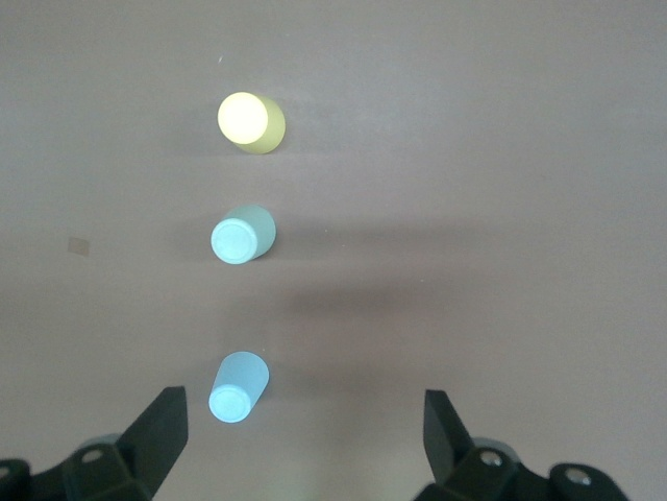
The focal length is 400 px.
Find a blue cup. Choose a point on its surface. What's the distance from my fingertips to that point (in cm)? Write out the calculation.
Where the fingertips would meet: pixel (309, 399), depth: about 16.4 cm
Blue cup: pixel (242, 380), depth: about 54.1 cm
Forward = object depth - fingertip depth = 54.1 - 16.4 = 37.7 cm
Right of the fingertips: about -11.5 cm
Down from the fingertips: about 11.2 cm
Straight-line distance = sqrt(forward^2 + right^2 + down^2) = sqrt(37.7^2 + (-11.5)^2 + 11.2^2) = 41.0 cm
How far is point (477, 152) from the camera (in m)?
0.539
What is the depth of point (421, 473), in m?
0.645
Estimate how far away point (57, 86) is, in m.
0.526
